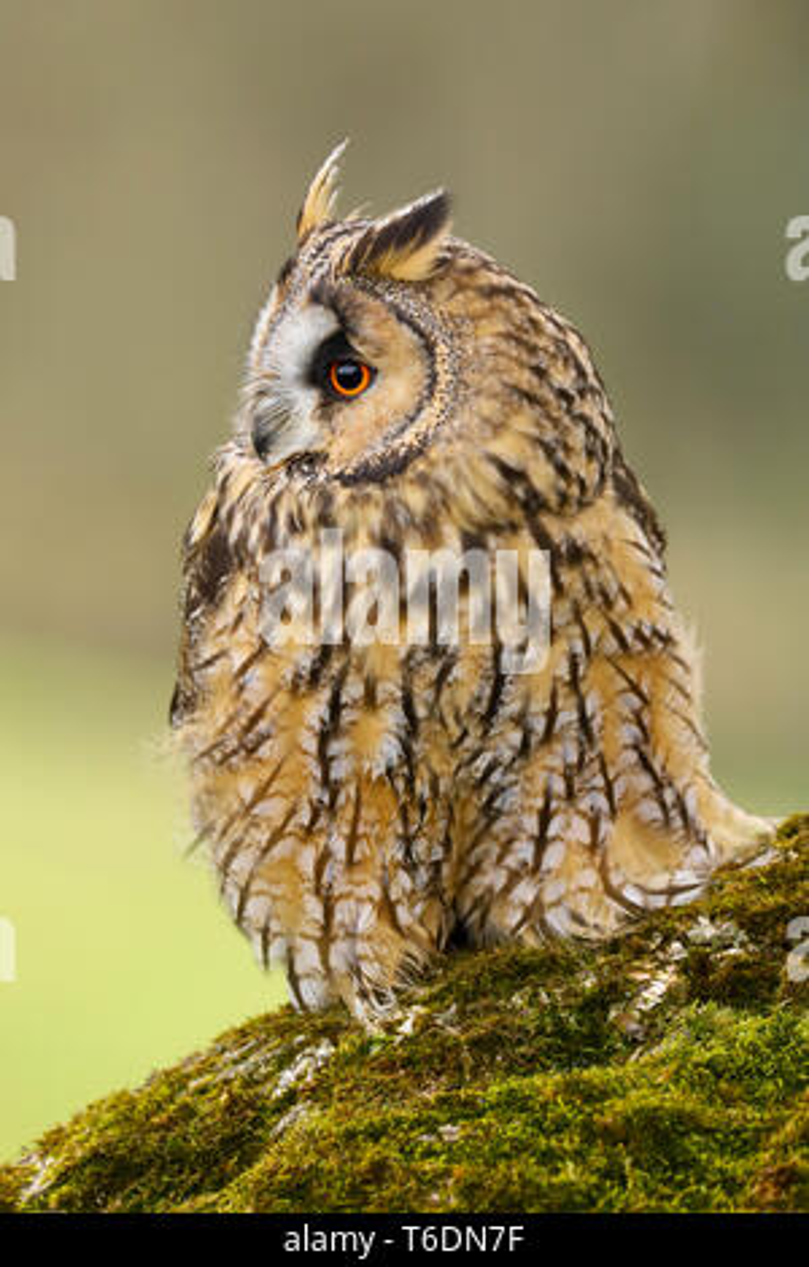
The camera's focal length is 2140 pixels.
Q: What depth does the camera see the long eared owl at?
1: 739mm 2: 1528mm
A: 1
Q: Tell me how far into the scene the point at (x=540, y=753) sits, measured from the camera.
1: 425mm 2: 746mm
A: 2
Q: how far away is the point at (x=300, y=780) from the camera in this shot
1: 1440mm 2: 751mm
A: 2
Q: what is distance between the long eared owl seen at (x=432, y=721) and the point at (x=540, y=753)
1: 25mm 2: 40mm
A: 2
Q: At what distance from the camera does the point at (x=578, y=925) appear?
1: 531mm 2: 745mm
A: 2
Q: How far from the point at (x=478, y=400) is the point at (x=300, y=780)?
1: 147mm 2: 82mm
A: 1
